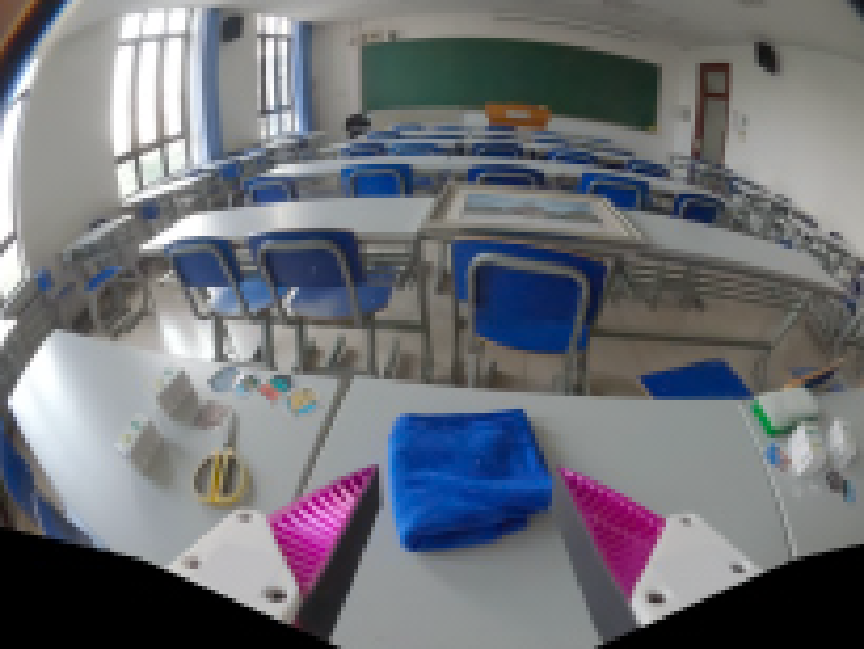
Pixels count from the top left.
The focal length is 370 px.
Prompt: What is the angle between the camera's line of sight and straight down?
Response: 55 degrees.

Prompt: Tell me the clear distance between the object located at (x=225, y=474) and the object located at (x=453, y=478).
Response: 17.8 centimeters.

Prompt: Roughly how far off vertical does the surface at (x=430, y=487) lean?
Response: 79 degrees.

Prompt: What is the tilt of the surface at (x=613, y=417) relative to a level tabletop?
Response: 0 degrees.

